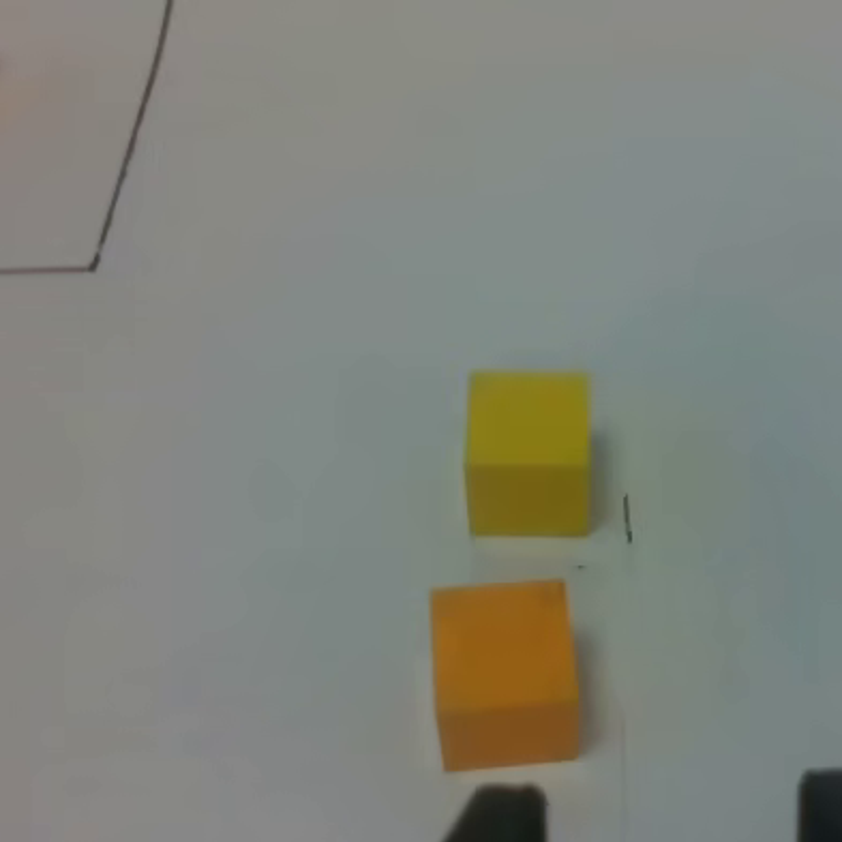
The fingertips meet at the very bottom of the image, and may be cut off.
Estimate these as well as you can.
**How far should I advance the hand so its fingertips are level with the orange block @ (502, 671) (cm)?**
21.6

**Can you confirm the jaws are lined up with the yellow block @ (530, 450) to within 5 centimetres?**
no

**Is the orange block @ (502, 671) leftward or rightward of the gripper?**
left

**What is the remaining forward travel for the fingers to reach the yellow block @ (530, 450) (cm)?**
27.6

